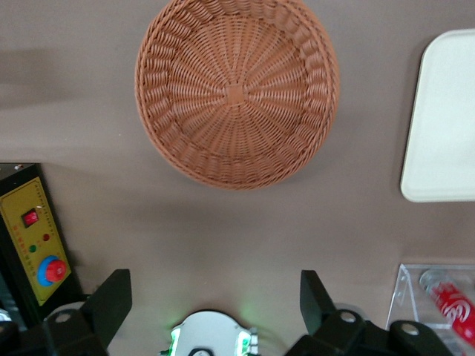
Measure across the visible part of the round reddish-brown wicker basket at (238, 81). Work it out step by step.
Actual size ≈ 28.9 cm
Edge pixels: (136, 94), (338, 94)
Size in pixels = 338 - 136 = 202 px
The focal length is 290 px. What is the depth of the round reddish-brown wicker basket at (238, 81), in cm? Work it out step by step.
Distance from the camera = focal length × actual size / size in pixels = 290 × 28.9 / 202 = 41.5 cm
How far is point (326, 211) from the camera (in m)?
0.53
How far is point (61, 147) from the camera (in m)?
0.53
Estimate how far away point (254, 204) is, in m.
0.54
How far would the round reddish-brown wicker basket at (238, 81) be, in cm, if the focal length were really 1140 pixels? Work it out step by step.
Distance from the camera = focal length × actual size / size in pixels = 1140 × 28.9 / 202 = 163.1 cm
